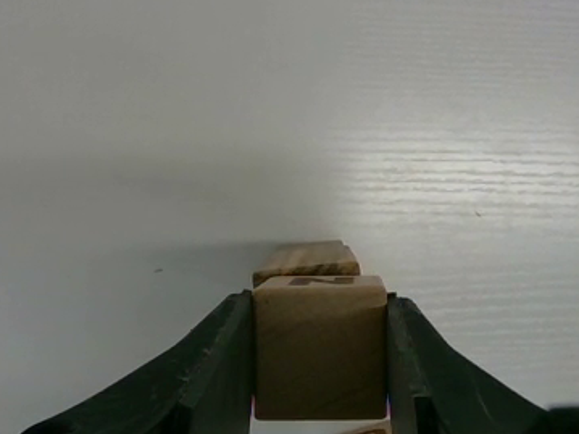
### Looking at this photo, what's the depth of the wood block at (321, 352) (cm)? Digits only.
14.1

### What's the depth to pixel (378, 255) (cm)? Digits only.
29.0

### Camera-to-pixel (421, 326) range (cm)? Digits only.
11.8

### Looking at this photo, is pixel (255, 299) or pixel (194, 18) farther from where the picture was taken?
pixel (194, 18)

### What distance is pixel (31, 100) from the camera at (cm)? Digits only.
29.5

